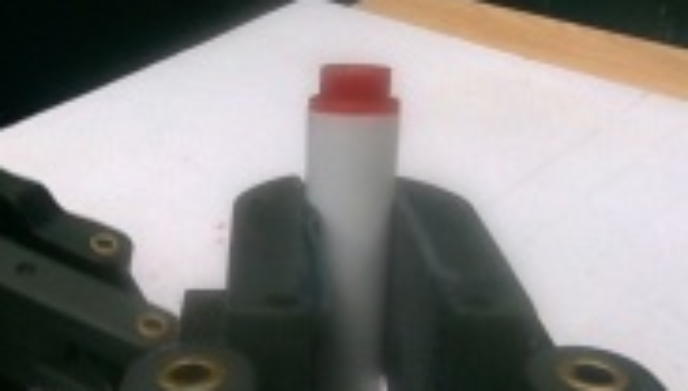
(1) Distance from camera: which is greater, the spot at (133, 302) or the white marker seen at (351, 208)? Tell me briefly.
Solution: The spot at (133, 302), by depth.
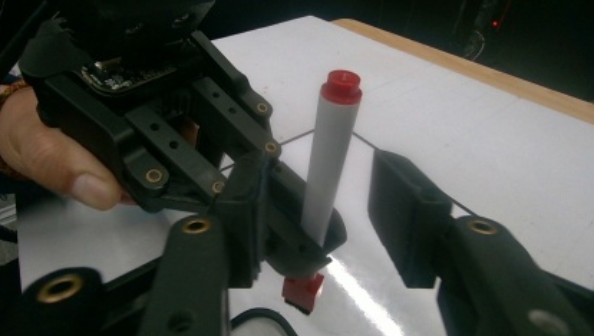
(2) Distance from camera: which is greater, the red cap seen at (342, 88) or the spot at (129, 10)? Tell me briefly.
Solution: The spot at (129, 10), by depth.
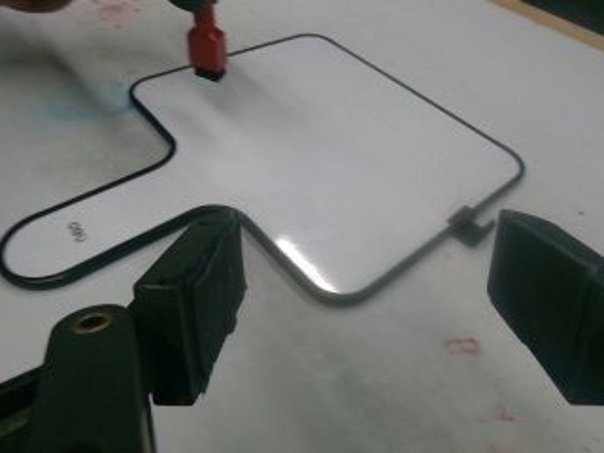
(3) Distance from camera: which is greater, the spot at (184, 61) or the spot at (365, 395)? Tell me briefly.
Solution: The spot at (184, 61), by depth.
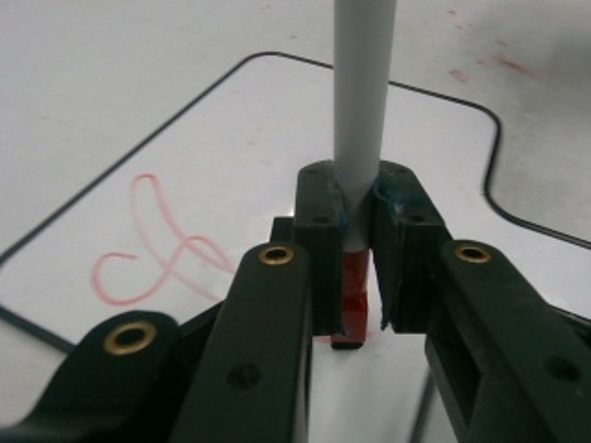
(4) Distance from camera: which is greater, the spot at (503, 172) or the spot at (54, 98)? Tell me briefly.
Solution: The spot at (54, 98), by depth.
